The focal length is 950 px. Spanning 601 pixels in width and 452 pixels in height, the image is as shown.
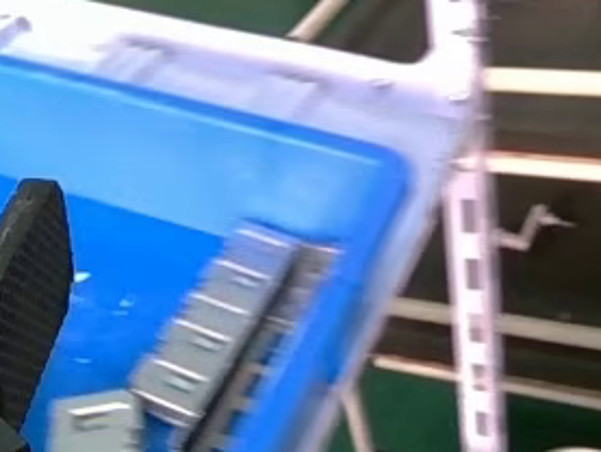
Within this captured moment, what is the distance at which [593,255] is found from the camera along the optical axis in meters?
1.440

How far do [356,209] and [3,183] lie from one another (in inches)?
8.05

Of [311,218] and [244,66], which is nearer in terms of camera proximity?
[311,218]

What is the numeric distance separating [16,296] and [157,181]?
35.4 centimetres

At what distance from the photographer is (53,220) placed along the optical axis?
14.8cm

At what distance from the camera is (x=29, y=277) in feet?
0.450

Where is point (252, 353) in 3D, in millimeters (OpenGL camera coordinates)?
(-20, -54, -412)

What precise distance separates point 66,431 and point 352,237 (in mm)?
135

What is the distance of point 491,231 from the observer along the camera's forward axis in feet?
2.068

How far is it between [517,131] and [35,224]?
99.9cm

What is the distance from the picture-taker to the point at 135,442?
1.212ft

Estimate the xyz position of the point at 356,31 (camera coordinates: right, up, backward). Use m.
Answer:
(0.081, 0.279, -1.337)

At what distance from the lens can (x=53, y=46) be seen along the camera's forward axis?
658 millimetres

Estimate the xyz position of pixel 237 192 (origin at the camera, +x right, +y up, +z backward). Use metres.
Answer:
(-0.031, 0.017, -0.465)

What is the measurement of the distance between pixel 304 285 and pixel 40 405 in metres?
0.127

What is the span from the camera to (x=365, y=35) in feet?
4.352

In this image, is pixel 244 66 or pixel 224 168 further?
pixel 244 66

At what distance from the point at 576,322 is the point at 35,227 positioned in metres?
1.270

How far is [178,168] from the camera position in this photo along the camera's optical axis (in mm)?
473

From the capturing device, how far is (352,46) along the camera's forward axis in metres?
1.295
